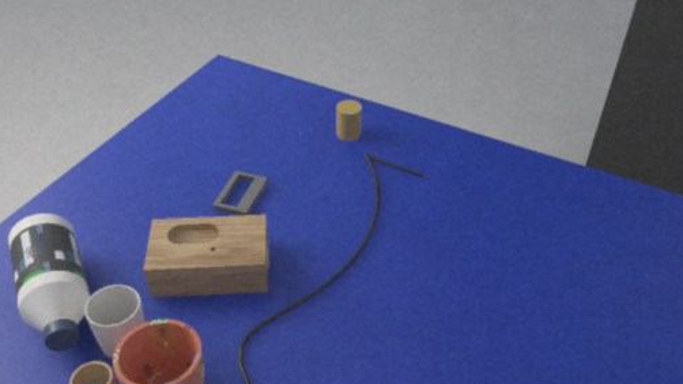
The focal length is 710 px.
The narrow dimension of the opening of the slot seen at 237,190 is 21 millimeters.
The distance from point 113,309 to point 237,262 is 127 millimeters.
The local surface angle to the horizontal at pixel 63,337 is 89 deg.
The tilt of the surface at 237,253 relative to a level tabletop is 0 deg.
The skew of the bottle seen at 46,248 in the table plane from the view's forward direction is 24 deg.
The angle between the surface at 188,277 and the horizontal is 90 deg.
